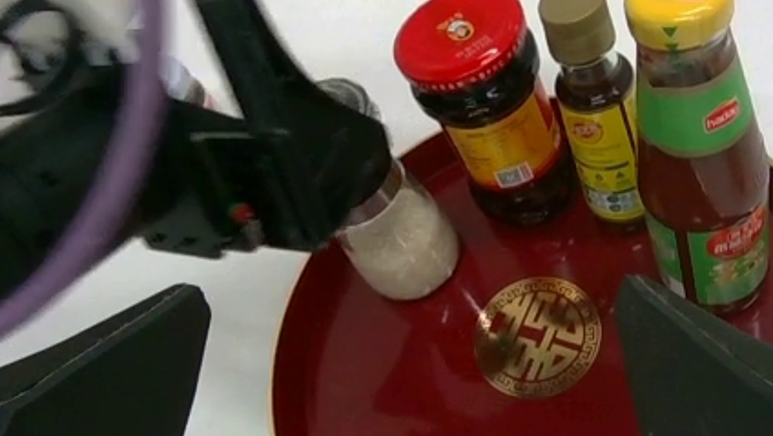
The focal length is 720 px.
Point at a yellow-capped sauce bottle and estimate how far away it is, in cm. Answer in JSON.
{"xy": [704, 168], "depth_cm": 26.6}
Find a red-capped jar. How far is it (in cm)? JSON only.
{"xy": [463, 50], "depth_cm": 33.1}
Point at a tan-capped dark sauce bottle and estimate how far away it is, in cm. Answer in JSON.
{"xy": [595, 83], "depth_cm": 32.0}
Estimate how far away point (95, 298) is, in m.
0.54
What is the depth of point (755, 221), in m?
0.30
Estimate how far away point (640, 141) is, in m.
0.28
